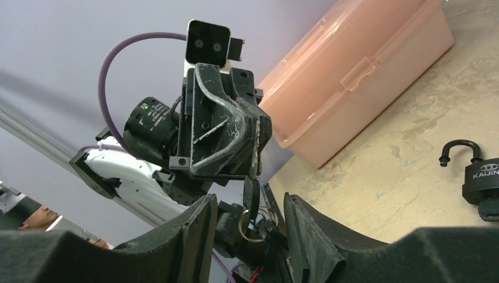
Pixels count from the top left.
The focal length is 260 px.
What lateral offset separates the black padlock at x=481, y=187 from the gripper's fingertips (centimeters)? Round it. right: 26 cm
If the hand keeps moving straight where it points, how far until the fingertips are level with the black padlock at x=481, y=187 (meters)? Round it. around 0.08 m
